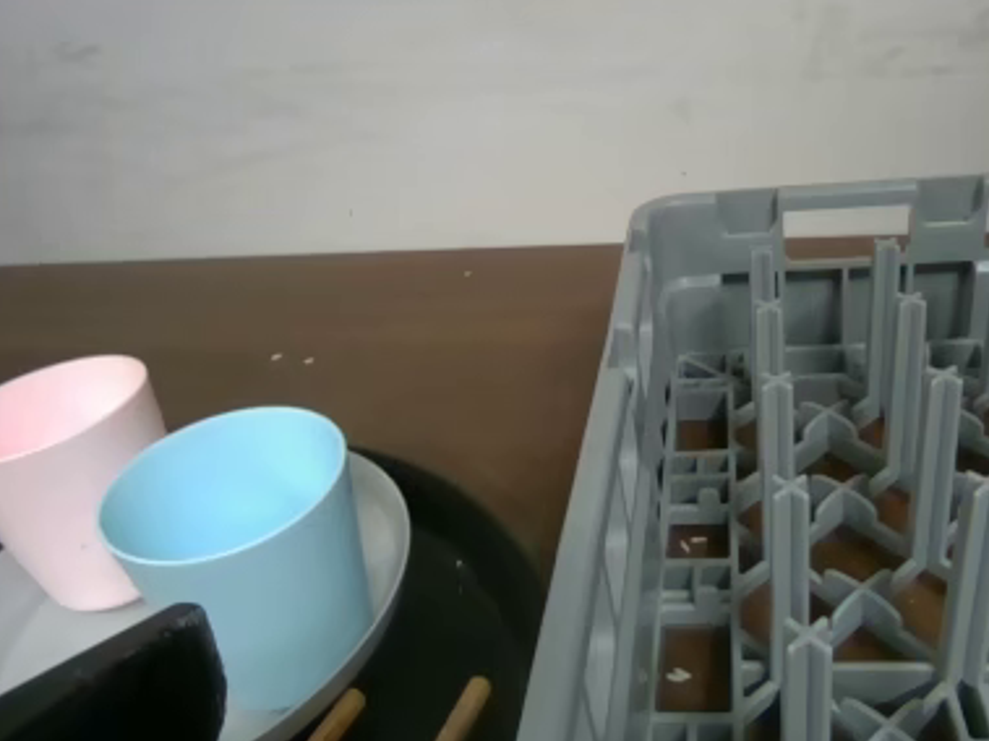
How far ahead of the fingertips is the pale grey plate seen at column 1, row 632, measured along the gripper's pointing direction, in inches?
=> Roughly 7in.
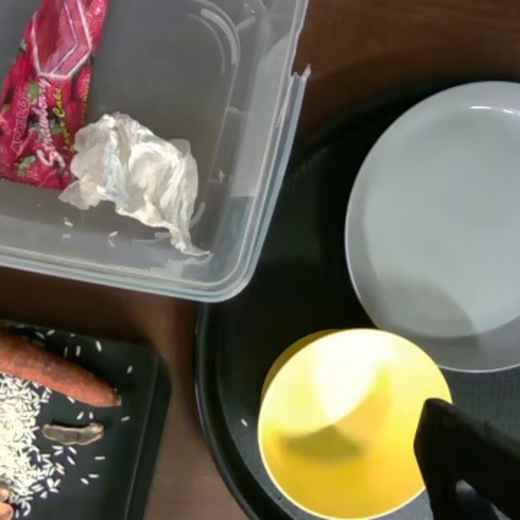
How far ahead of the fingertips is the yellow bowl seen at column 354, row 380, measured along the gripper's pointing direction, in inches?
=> Roughly 7in.
